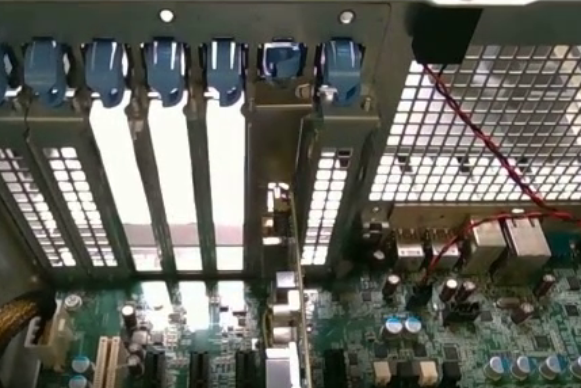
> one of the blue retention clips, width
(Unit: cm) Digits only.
1.3
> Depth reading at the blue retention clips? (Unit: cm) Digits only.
17.6
